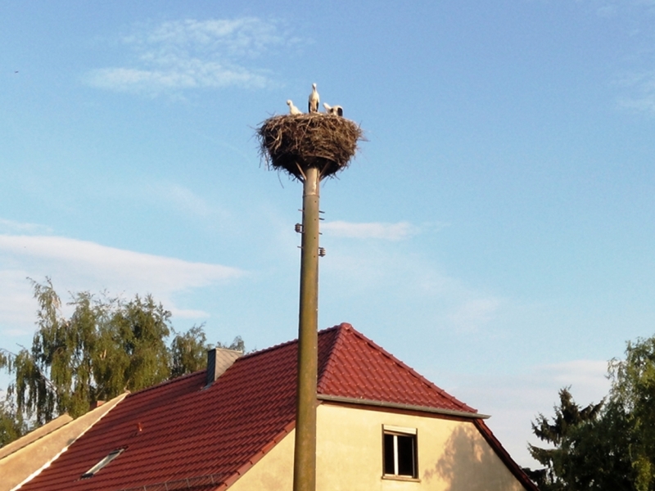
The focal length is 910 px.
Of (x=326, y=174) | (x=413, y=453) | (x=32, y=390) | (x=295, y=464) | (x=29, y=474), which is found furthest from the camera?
(x=32, y=390)

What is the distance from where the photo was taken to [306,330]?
29.1 feet

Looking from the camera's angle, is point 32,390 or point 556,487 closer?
point 556,487

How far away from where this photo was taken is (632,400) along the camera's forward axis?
16.7 metres

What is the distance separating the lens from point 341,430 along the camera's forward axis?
15953mm

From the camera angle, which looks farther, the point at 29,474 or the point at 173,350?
the point at 173,350

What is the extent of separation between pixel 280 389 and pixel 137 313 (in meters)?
21.5

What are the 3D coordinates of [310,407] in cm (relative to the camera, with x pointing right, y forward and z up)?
(-16, 850, -150)

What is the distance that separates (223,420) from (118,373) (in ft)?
60.3

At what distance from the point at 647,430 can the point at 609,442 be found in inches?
66.2

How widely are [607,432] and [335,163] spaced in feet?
33.2

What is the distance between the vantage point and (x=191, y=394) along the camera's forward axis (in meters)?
20.4

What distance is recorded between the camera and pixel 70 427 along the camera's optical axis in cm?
2367

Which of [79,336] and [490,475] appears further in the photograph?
[79,336]

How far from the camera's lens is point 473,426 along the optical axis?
17797mm

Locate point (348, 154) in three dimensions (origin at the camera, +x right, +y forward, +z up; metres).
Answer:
(0.24, 10.55, 1.05)

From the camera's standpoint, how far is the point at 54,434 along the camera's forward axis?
920 inches

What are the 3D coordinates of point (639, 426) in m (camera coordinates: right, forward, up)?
(5.56, 16.31, -3.24)

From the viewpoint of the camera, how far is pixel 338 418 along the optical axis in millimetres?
16016

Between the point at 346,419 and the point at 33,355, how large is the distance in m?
22.8

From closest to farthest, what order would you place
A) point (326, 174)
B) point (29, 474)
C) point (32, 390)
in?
point (326, 174) → point (29, 474) → point (32, 390)

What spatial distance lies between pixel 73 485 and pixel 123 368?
613 inches

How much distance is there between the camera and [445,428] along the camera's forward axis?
56.9 feet
